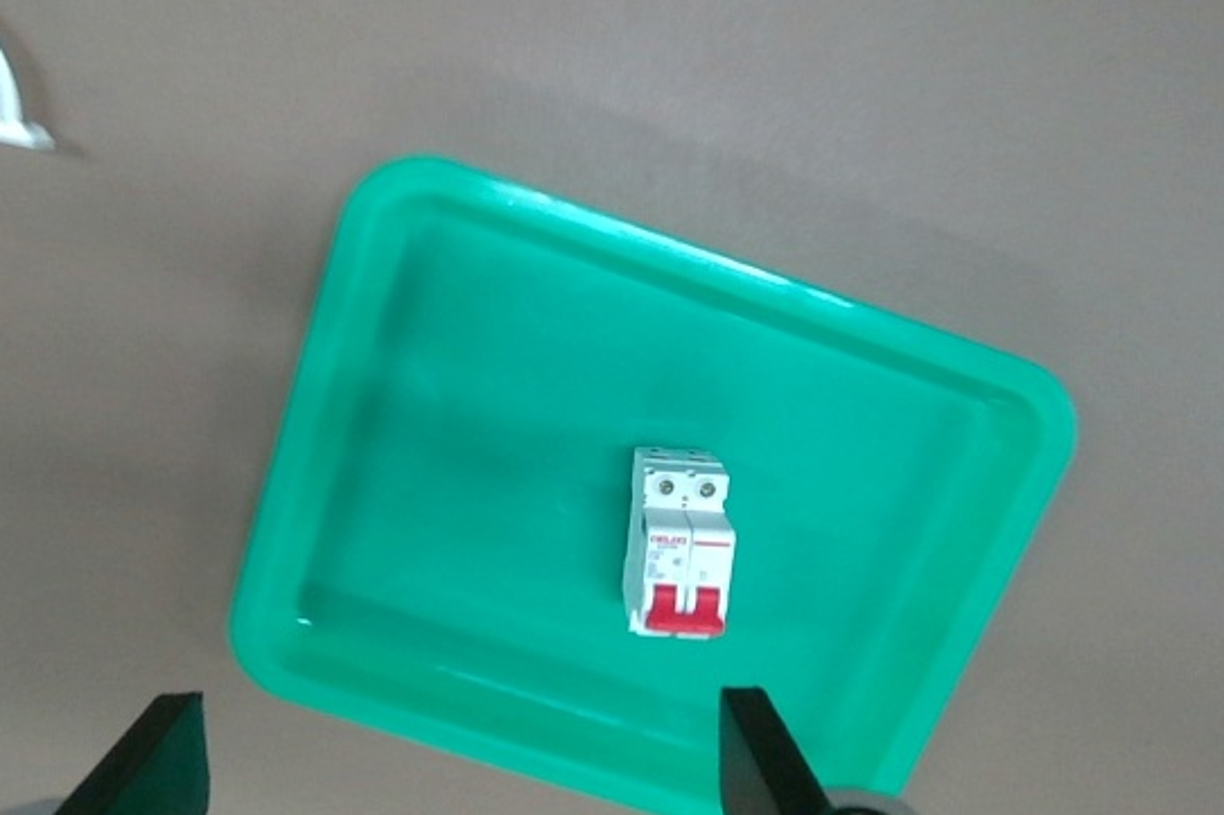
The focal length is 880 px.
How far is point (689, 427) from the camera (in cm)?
40.8
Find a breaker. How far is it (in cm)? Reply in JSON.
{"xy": [678, 542], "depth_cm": 35.6}
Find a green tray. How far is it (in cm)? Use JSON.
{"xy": [468, 206], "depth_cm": 37.3}
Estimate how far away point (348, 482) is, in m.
0.420
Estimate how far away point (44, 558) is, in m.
0.434
